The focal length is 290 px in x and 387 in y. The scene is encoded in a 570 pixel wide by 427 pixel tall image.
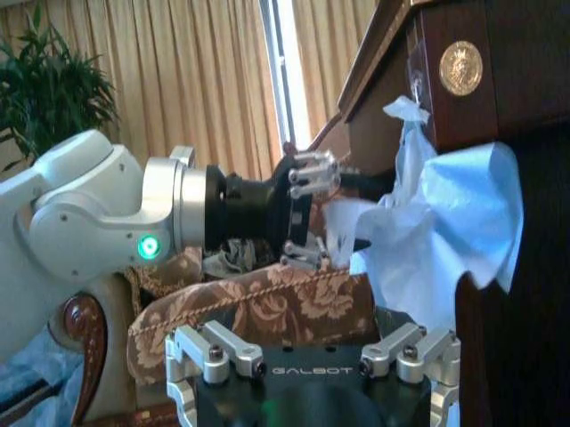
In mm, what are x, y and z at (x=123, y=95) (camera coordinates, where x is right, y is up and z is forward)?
(-1523, 857, 2659)

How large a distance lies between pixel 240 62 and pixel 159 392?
217.6cm

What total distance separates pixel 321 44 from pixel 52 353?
255.0 cm

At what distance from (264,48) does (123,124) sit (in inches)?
55.67

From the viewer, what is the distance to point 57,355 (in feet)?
4.79

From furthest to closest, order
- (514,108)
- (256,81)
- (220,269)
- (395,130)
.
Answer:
(256,81) → (220,269) → (395,130) → (514,108)

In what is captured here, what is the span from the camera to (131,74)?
2.65 m

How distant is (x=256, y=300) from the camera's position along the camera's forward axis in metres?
1.04

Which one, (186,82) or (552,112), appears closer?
(552,112)

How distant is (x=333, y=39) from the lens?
8.653ft

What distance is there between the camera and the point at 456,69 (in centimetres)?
31.2

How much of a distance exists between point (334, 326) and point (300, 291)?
147 mm

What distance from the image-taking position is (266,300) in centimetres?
103.5

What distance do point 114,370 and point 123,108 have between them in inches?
85.09

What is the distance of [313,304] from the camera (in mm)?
1021

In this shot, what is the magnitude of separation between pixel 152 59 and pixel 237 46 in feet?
2.57

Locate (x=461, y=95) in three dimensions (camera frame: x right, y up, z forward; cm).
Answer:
(18.8, 10.1, 31.2)

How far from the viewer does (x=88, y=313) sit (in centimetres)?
108.7

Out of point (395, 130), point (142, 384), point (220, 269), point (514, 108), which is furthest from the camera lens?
point (220, 269)

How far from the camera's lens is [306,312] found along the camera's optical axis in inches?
40.07

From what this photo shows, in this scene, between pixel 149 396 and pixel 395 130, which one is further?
pixel 149 396

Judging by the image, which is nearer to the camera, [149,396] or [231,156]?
[149,396]

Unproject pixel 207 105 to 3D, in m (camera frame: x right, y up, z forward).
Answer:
(-0.734, 0.781, 2.644)
